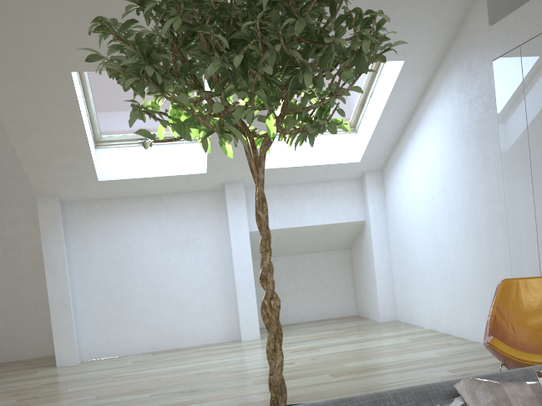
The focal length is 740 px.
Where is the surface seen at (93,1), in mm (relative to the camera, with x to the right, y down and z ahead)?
(-1165, -1344, 5315)

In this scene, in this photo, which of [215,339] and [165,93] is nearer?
[165,93]

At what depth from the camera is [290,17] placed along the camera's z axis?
189cm

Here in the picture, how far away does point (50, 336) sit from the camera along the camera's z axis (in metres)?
8.70

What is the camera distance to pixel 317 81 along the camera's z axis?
6.99 ft

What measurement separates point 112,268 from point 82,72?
2.26 m

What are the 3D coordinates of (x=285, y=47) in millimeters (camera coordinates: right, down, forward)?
(38, -379, 1857)

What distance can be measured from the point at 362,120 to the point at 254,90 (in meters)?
6.06

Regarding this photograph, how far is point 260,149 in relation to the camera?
2100 millimetres

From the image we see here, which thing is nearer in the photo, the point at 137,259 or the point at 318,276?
the point at 137,259

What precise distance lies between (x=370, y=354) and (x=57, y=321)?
334 cm

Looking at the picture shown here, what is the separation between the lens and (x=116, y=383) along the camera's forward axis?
633 cm

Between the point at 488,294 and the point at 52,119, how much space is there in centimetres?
391

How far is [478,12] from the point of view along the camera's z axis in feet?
18.8

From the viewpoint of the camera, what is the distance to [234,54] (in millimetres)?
1837

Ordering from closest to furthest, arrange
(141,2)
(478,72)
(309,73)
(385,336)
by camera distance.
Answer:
(309,73)
(141,2)
(478,72)
(385,336)

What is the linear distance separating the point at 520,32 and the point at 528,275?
172cm

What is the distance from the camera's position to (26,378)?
717 cm

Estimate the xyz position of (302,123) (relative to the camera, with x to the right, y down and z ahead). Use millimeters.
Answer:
(91, -221, 2109)

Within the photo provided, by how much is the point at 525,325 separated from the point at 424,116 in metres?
3.45

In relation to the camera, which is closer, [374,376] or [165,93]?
[165,93]

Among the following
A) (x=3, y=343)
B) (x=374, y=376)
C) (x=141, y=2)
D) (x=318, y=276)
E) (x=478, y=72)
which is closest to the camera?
(x=141, y=2)

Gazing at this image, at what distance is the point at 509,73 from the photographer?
5.28m
